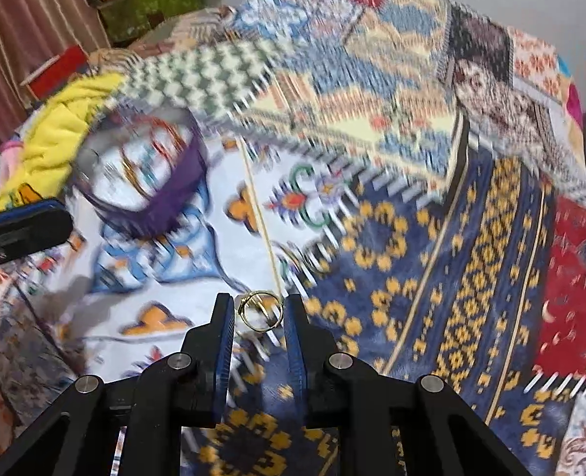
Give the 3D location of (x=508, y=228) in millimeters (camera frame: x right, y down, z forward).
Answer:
(143, -5, 161)

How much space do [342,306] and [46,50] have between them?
192.0cm

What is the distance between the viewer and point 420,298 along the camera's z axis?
0.16 metres

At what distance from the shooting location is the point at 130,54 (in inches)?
27.43

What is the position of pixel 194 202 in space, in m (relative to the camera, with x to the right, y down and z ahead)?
(-0.066, -0.024, 0.194)

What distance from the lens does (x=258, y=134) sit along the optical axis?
0.714 ft

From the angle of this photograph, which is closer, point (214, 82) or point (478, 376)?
point (478, 376)

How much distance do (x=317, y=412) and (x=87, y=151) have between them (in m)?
0.22

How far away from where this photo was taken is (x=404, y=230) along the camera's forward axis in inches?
6.88

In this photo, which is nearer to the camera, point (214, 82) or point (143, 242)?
point (143, 242)

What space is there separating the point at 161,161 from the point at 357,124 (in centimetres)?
13.7

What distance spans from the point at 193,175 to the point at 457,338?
7.59 inches

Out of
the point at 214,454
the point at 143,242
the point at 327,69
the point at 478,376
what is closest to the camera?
the point at 214,454

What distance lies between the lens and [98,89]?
1.280ft

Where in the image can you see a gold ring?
[261,310]

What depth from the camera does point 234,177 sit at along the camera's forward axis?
0.665 ft

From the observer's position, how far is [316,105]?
0.21 metres

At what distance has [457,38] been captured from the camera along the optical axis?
0.40 metres
